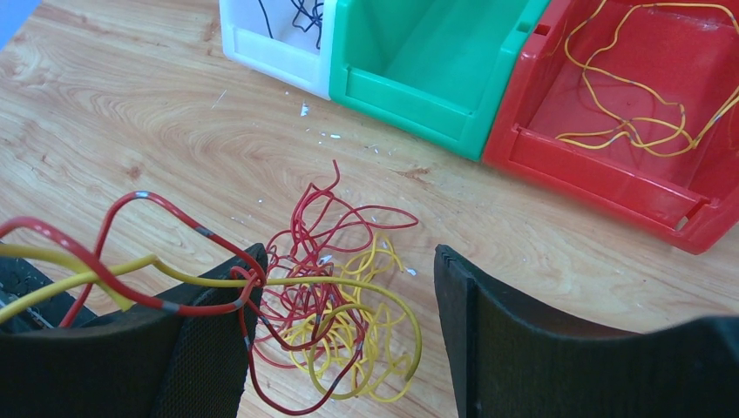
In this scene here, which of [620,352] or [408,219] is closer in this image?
[620,352]

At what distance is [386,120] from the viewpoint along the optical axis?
259mm

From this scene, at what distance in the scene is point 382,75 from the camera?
0.30 m

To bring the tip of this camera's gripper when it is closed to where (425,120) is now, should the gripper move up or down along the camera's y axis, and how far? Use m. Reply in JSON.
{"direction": "up", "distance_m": 0.075}

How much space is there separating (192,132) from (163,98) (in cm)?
6.5

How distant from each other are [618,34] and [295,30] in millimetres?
264

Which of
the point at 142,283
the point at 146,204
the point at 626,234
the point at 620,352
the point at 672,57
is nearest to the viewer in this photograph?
the point at 620,352

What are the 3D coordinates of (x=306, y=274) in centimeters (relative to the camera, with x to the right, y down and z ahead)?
(-4.2, 4.8, 26.3)

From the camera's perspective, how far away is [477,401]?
90 millimetres

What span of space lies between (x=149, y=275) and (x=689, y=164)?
0.39m

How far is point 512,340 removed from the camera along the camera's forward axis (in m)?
0.07

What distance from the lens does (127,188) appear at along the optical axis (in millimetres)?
343

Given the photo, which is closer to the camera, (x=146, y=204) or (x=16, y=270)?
(x=146, y=204)

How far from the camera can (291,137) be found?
31.3 centimetres

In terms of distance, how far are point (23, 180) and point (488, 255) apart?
46.4 centimetres

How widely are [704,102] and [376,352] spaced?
0.849 ft

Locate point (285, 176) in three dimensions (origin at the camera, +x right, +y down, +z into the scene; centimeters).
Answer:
(-6.5, -2.4, 30.0)

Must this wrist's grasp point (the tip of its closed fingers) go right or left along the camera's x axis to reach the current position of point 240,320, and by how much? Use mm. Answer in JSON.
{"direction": "left", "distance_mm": 33}

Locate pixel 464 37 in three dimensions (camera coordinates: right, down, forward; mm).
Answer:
(79, -136, 299)

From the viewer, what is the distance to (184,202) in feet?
1.05

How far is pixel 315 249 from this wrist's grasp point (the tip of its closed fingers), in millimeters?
123

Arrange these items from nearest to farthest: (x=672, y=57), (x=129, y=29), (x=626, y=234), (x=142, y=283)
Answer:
(x=626, y=234) → (x=672, y=57) → (x=142, y=283) → (x=129, y=29)

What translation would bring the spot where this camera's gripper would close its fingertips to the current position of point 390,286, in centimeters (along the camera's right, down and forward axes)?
(2.2, 3.3, 9.7)

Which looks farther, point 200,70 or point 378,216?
point 200,70

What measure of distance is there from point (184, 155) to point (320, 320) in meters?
0.20

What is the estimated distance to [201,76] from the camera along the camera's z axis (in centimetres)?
37.1

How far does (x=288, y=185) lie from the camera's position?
297 mm
